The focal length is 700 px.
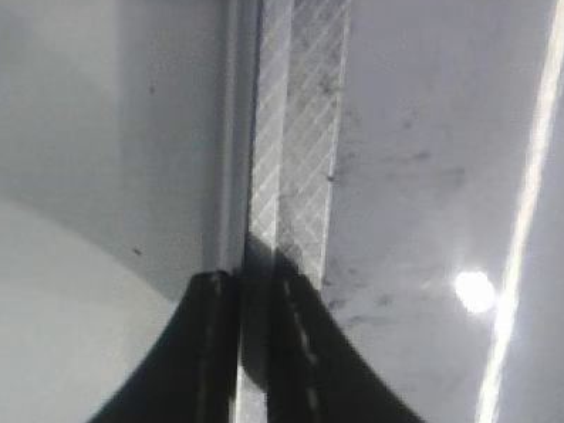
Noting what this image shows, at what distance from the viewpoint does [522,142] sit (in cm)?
13.5

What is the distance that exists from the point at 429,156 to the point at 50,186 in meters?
0.067

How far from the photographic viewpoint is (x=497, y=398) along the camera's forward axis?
0.530ft

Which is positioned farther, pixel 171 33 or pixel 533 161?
pixel 533 161

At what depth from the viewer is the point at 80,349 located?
131 millimetres

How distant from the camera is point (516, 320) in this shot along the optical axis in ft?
0.505

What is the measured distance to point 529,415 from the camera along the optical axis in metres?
0.168

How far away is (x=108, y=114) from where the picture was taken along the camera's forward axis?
112mm

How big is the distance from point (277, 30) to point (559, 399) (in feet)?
0.373

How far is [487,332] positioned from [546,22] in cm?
6.5

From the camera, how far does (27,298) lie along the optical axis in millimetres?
122

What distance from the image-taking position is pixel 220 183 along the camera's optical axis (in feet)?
0.406

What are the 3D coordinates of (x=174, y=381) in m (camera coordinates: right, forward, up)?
(-0.013, 0.085, -0.020)

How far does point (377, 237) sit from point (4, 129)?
6.8cm

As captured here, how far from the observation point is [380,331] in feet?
0.463

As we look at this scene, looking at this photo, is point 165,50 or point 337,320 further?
point 337,320

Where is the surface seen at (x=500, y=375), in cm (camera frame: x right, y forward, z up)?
(4.7, 15.9, -3.5)

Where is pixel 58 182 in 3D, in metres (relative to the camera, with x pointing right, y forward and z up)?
(-0.037, 0.115, 0.005)

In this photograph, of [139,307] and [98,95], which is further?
[139,307]

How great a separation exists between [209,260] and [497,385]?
72 mm

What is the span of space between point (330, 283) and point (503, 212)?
38mm
